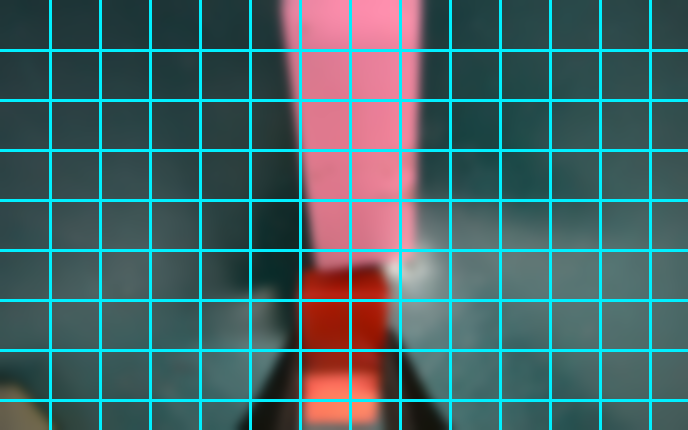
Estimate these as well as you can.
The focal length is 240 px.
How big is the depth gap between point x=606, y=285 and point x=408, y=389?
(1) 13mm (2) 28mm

(2)

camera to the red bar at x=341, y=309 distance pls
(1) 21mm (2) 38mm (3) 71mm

(3)

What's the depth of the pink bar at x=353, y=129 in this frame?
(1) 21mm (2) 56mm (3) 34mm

(2)

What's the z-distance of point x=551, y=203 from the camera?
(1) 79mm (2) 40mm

(1)

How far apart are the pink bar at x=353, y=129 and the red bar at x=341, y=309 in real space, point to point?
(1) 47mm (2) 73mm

(1)

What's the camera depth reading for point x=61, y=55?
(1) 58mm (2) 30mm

(1)

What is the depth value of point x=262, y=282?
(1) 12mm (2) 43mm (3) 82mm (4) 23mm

(3)

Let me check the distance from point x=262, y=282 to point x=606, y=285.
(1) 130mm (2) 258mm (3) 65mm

(1)

